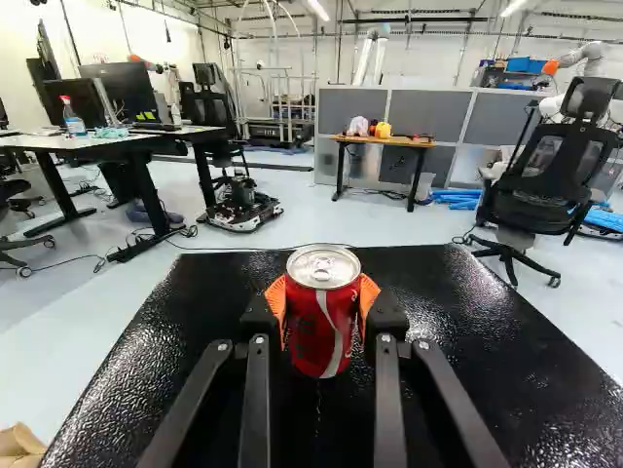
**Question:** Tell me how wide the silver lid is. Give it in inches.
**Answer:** 2.1 inches, roughly.

